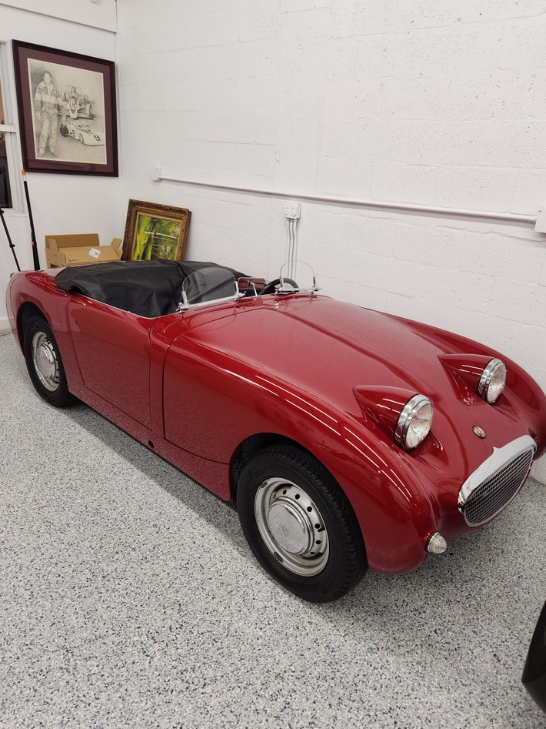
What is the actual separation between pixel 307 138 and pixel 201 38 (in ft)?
4.24

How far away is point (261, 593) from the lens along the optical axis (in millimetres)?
1731

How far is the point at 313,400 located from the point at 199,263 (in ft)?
5.24

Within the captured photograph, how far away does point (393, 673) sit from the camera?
1.47m

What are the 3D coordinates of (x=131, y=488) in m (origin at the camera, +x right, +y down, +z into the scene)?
(-0.63, 0.56, 2.25)

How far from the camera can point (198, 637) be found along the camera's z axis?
1.55 m

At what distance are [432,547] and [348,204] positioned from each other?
2181mm

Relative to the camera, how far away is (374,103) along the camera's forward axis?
2739 millimetres

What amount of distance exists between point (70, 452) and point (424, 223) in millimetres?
2186

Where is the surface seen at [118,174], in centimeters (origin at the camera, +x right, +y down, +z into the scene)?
(-139, -172, 453)

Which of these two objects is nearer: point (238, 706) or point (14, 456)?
point (238, 706)

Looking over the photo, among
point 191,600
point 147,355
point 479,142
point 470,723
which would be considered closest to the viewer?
point 470,723

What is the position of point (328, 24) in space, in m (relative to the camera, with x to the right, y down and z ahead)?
(0.32, -1.94, 2.84)

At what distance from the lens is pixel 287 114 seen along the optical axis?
10.4ft

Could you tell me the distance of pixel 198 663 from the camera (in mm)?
1469

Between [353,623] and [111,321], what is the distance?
1529mm

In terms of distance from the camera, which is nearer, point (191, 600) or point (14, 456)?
point (191, 600)

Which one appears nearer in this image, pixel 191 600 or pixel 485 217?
pixel 191 600

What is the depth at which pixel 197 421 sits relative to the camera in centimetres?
185

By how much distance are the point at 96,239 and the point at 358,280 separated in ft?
8.45

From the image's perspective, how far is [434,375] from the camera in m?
1.80

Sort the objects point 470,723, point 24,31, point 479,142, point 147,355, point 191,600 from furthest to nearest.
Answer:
point 24,31
point 479,142
point 147,355
point 191,600
point 470,723

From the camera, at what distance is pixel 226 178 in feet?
12.1
